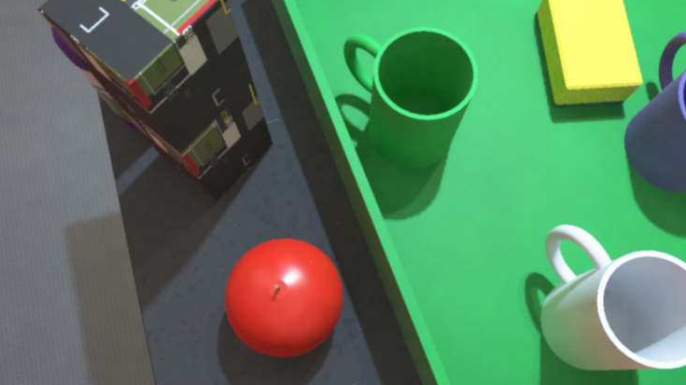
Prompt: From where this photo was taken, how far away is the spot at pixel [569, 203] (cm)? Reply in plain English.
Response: The spot at pixel [569, 203] has a depth from the camera of 45 cm.

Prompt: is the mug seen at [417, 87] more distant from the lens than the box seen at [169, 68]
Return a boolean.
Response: True

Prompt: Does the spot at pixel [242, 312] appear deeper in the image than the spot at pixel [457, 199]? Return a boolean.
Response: False

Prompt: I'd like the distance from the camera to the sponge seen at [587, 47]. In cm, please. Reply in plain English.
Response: The camera is separated from the sponge seen at [587, 47] by 45 cm.

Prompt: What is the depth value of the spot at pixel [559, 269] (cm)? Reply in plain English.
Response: The spot at pixel [559, 269] is at a depth of 40 cm.

